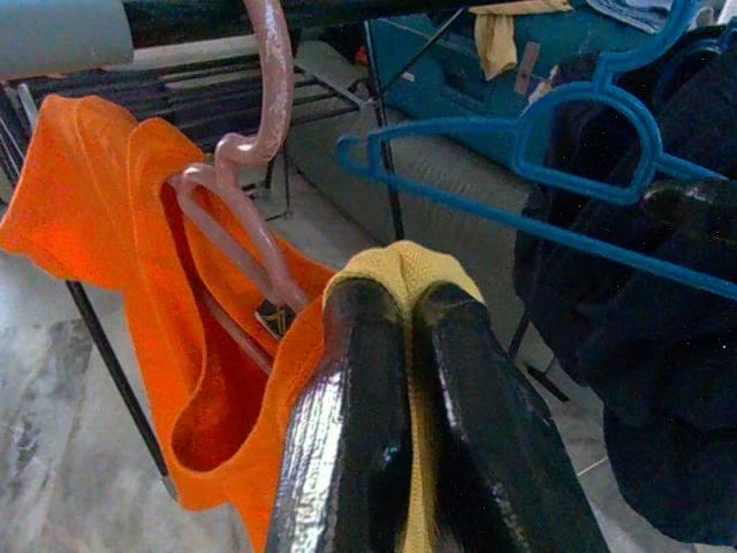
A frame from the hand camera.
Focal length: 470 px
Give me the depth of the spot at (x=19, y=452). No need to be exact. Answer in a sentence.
The estimated depth of the spot at (x=19, y=452) from the camera is 827 mm.

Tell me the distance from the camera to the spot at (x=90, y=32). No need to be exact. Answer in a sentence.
The estimated depth of the spot at (x=90, y=32) from the camera is 102 mm.

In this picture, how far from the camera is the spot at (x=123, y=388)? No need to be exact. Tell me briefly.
The depth at the spot at (x=123, y=388) is 692 mm.

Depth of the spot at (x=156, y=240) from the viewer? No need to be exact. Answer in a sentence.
From the viewpoint of this photo, the spot at (x=156, y=240) is 204 mm away.

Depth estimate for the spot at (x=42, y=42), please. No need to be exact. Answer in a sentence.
The photo places the spot at (x=42, y=42) at a depth of 98 mm.

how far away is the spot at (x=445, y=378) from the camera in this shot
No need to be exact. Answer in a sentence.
The spot at (x=445, y=378) appears at a camera distance of 65 mm.

